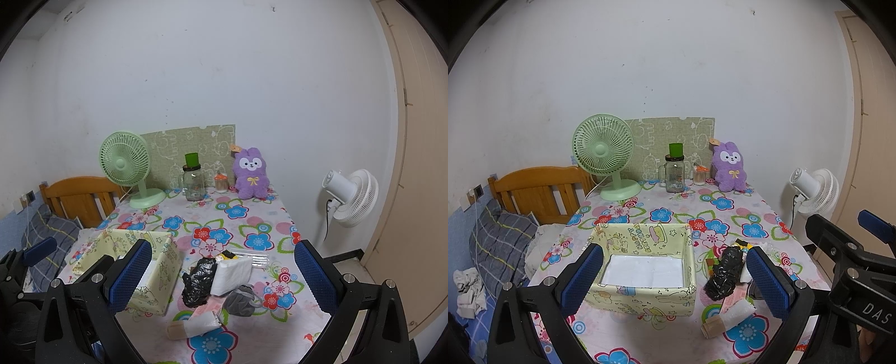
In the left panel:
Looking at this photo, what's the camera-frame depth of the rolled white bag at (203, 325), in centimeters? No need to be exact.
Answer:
22 centimeters
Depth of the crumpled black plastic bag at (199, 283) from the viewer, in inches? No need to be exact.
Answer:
11 inches
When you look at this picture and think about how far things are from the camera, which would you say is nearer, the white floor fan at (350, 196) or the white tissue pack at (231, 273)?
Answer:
the white tissue pack
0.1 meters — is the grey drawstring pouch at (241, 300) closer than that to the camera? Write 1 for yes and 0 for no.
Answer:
0
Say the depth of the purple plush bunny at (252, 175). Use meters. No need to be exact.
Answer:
0.67 meters
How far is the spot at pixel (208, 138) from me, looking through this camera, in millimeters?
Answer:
736 millimeters
